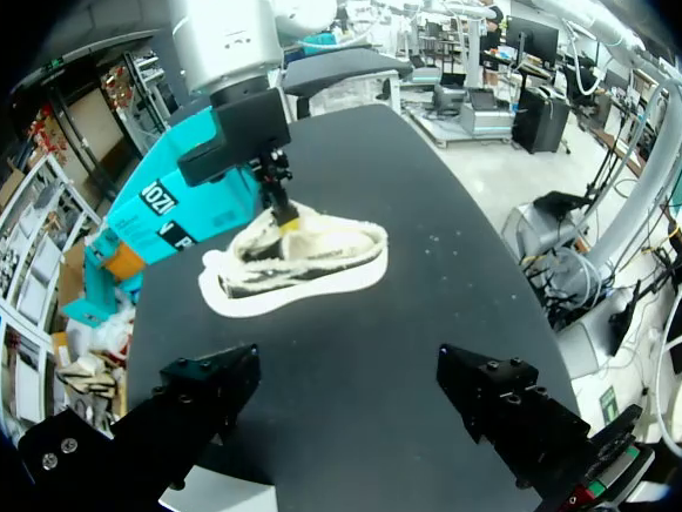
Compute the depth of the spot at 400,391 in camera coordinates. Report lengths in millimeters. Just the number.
234
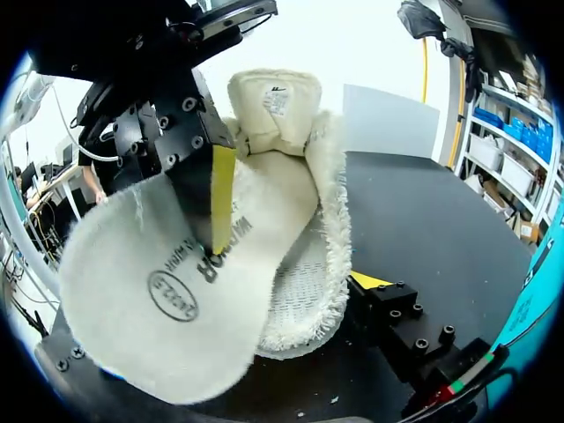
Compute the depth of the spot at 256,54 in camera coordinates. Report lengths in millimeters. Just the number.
1065
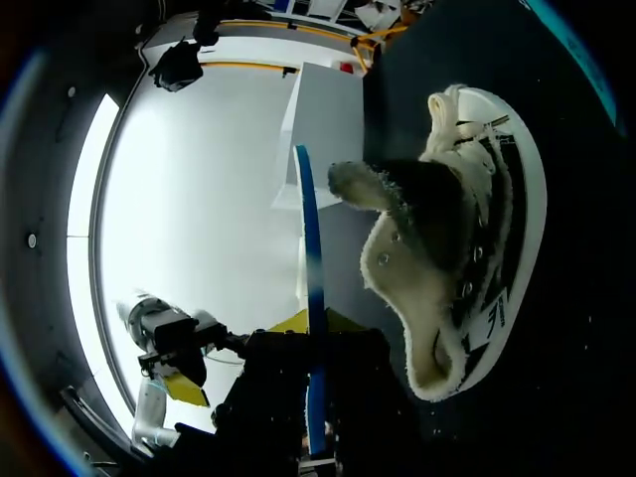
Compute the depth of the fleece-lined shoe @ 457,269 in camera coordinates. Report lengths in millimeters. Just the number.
73
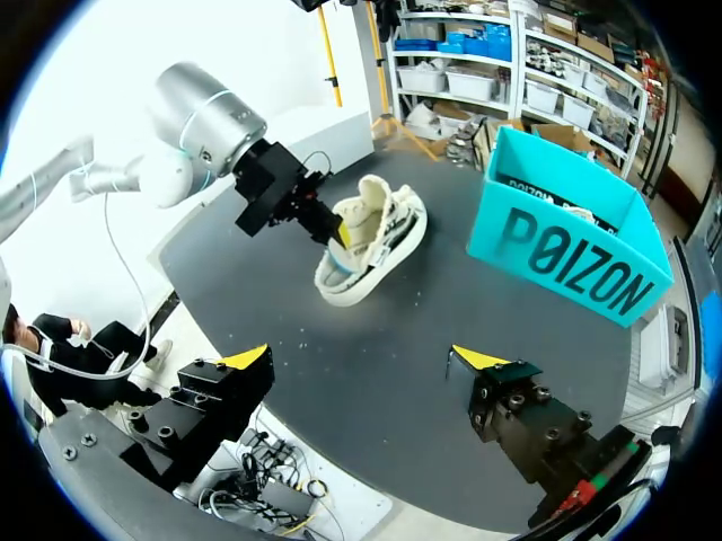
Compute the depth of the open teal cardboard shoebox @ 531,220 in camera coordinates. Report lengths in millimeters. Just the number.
265
